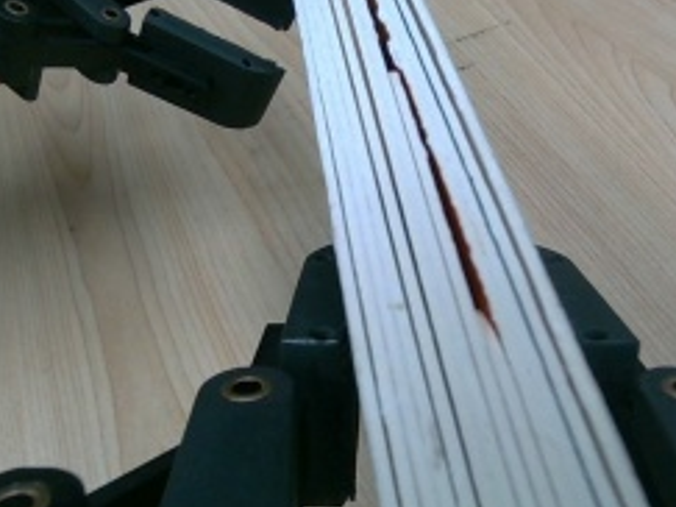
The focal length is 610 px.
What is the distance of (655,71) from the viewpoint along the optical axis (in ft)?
0.817

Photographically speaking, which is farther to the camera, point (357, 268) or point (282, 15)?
point (282, 15)

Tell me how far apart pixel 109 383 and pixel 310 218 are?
0.295 feet

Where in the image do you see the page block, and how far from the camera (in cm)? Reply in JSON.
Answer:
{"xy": [421, 266], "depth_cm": 7.7}

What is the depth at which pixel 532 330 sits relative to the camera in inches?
2.69

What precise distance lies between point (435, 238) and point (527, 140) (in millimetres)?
175

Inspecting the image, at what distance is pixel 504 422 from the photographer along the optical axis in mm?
62

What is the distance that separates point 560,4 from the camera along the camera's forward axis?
291 mm

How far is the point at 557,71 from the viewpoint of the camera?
10.24 inches

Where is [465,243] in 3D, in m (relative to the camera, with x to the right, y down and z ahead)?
(0.017, -0.001, 0.079)

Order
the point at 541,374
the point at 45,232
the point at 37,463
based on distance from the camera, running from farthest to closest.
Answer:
1. the point at 45,232
2. the point at 37,463
3. the point at 541,374

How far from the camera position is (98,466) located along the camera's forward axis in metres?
0.186

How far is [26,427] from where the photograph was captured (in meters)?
0.199

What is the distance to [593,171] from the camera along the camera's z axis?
22.1 centimetres

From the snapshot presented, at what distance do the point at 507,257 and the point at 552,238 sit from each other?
0.464 ft

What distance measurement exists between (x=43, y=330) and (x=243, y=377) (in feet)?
0.573

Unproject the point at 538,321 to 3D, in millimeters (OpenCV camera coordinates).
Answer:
(23, 8, 69)

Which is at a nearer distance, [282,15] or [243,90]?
[243,90]
